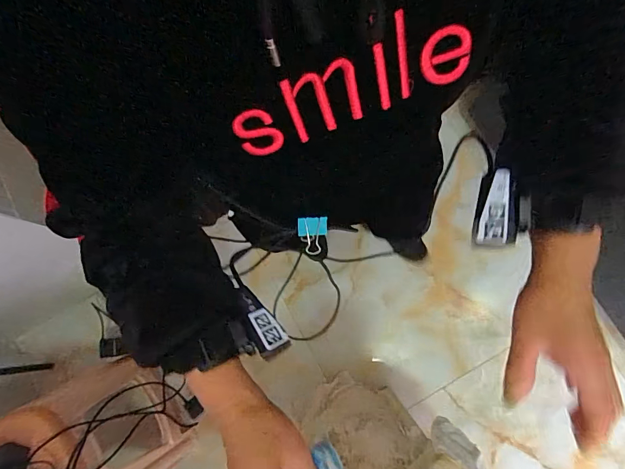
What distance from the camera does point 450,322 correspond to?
4.017ft

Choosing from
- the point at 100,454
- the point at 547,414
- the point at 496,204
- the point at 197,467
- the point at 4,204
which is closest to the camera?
the point at 496,204

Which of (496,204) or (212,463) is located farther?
(212,463)

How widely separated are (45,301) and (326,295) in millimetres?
992

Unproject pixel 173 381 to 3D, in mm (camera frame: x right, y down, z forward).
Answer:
(-400, 424, 1118)

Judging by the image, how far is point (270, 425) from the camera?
1.011 ft

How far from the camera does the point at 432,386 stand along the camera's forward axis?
3.820 feet

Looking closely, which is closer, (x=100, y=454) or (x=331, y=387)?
(x=100, y=454)

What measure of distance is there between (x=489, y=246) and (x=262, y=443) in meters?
0.243

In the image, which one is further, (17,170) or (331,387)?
(331,387)

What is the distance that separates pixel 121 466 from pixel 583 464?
1.285 meters

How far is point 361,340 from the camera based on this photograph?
124.3 cm

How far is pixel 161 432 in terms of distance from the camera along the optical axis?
103.7 cm

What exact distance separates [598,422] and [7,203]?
880 millimetres

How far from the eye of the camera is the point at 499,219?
12.72 inches

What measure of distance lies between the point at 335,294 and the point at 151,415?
60.0 cm

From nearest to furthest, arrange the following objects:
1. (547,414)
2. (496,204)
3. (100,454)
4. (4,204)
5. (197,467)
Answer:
(496,204) < (4,204) < (100,454) < (547,414) < (197,467)

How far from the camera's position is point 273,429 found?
307 mm

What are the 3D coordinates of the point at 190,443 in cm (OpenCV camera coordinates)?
(-38.1, 65.2, 121.0)

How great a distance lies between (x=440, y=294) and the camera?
125.0cm

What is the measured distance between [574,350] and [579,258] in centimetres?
7.1

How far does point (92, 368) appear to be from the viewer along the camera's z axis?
3.674 feet

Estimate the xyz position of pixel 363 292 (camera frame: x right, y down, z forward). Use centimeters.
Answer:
(16.8, 19.2, 128.3)
